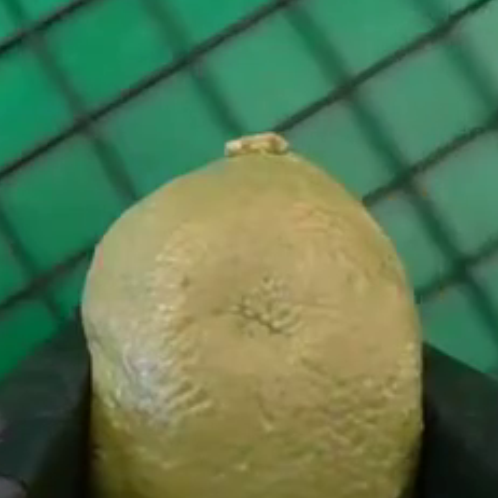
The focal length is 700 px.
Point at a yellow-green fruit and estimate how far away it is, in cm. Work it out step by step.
Pixel: (249, 298)
Edges: (93, 379), (420, 356)
Apparent size = √((420 − 93)² + (379 − 356)²) = 328 px
True size ≈ 3.8 cm
Depth = focal length × true size / apparent size = 700 × 3.8 / 328 = 8.1 cm
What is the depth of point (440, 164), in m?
0.159
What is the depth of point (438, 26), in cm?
16.1
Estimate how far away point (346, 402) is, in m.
0.077
